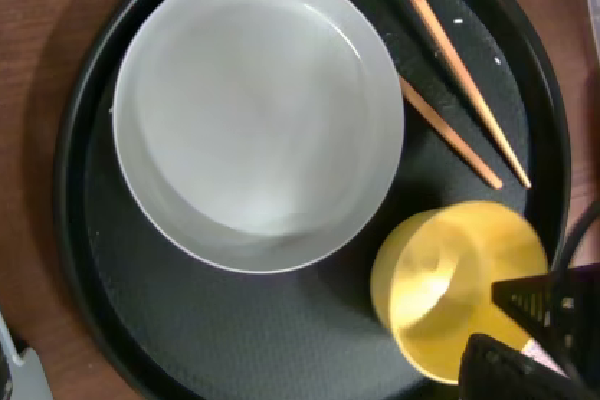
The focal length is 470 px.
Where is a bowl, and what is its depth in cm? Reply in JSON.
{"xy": [258, 102], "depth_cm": 30.3}
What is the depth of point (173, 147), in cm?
29.2
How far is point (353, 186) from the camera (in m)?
0.32
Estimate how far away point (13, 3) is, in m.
0.27
